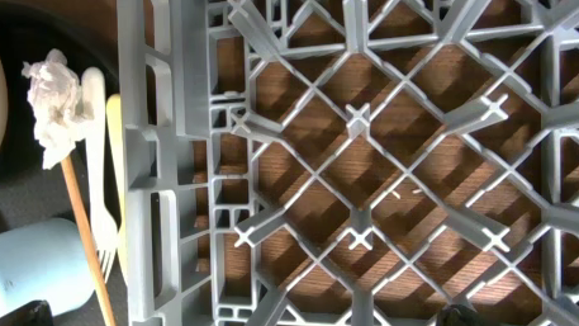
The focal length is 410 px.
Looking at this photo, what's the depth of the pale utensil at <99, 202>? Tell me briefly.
Seen from the camera, the pale utensil at <99, 202> lies at a depth of 288 mm.
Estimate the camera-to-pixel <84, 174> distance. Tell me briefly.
From where the picture was taken, pixel <84, 174> is about 297 mm away.
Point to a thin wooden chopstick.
<104, 308>
